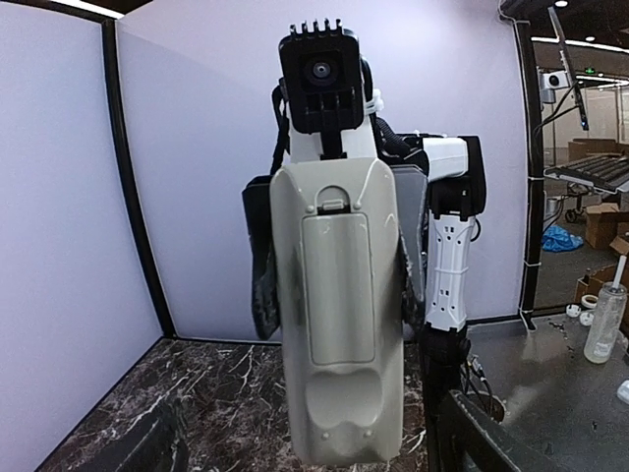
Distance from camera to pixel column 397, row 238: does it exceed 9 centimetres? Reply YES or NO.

YES

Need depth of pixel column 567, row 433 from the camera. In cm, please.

37.9 centimetres

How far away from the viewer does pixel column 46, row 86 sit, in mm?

559 millimetres

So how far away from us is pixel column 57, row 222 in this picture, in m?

0.615 metres

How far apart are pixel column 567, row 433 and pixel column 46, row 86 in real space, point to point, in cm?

124.7 centimetres

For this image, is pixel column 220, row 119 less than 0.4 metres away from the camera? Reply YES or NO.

NO

